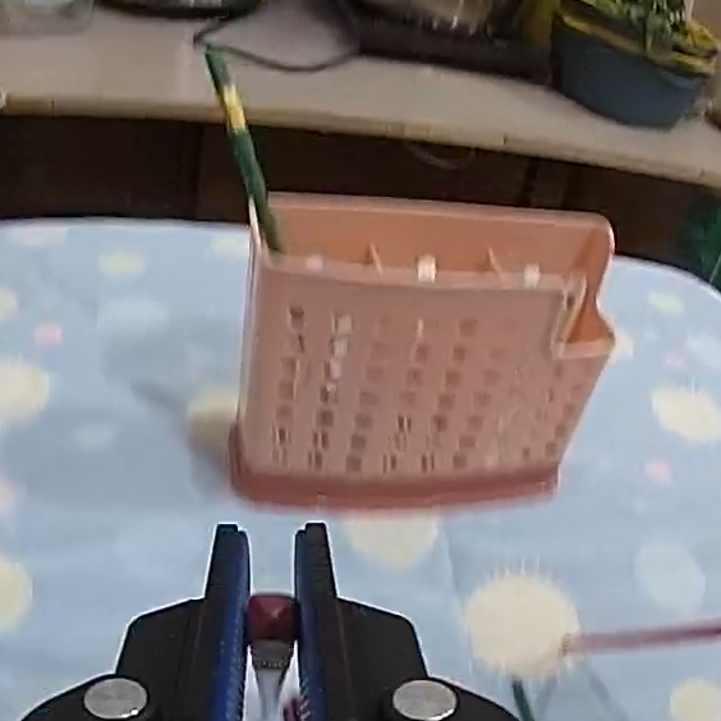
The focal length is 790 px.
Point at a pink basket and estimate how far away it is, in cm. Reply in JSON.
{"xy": [428, 350], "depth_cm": 34.8}
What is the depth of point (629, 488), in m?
0.431
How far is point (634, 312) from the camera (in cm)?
60.1
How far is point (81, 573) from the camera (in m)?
0.354
